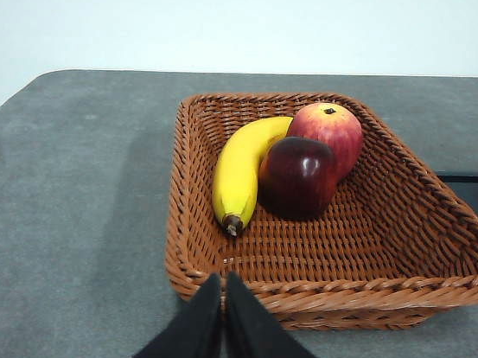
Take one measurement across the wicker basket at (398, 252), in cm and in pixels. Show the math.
True size ≈ 19.3 cm
Opposite edges: (169, 210), (471, 210)
Apparent size = 471 − 169 = 302 px
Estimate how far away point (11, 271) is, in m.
0.286
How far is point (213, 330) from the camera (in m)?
0.098
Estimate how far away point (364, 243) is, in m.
0.307
